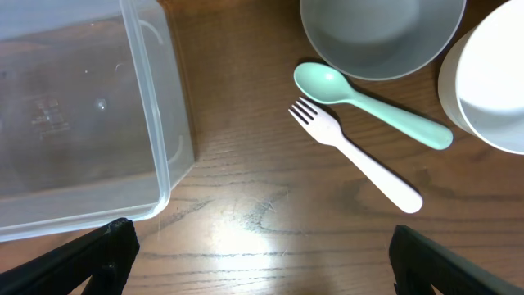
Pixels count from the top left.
Would the gripper have to move left or right to meet the teal spoon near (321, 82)?
right

is the white cup on the gripper's right side
yes

What's the approach distance from the fingertips to the white cup in mm? No need to be exact. Digits only.
174

